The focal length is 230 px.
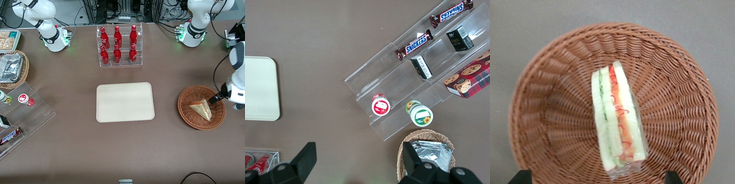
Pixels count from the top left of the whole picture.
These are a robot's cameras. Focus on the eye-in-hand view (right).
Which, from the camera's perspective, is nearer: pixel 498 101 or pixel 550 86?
pixel 550 86

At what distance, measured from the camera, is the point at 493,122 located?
1.236 ft

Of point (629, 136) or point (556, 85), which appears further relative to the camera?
point (556, 85)

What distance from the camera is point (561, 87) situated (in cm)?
35.4

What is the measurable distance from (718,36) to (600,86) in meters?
0.20

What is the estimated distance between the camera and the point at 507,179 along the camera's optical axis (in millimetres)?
386

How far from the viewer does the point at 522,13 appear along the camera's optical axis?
357mm

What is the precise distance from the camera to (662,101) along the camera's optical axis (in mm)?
345

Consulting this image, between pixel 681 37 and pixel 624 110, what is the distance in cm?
16.5

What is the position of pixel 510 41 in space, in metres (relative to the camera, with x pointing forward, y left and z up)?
(0.362, 0.161, 0.080)

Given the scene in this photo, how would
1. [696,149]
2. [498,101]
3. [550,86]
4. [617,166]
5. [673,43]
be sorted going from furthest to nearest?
[498,101]
[550,86]
[696,149]
[673,43]
[617,166]

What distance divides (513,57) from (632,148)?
0.24m

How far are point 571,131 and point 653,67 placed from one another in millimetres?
161

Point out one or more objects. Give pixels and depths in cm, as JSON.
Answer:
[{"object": "sandwich", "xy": [618, 118], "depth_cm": 26.3}]

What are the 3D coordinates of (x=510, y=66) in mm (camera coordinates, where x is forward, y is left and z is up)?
(366, 163, 41)

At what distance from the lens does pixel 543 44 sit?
0.36m

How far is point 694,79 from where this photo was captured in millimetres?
296

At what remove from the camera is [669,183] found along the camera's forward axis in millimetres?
130
